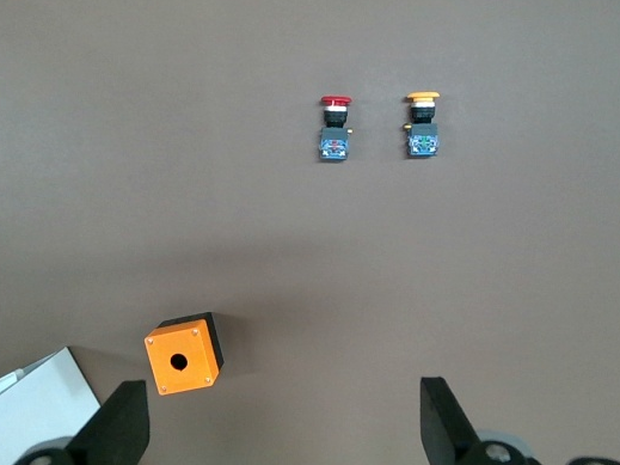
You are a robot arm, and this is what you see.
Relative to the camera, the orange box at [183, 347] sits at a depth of 57.1 centimeters.
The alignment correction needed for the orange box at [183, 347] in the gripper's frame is 14.8 centimeters left and 14.6 centimeters down.
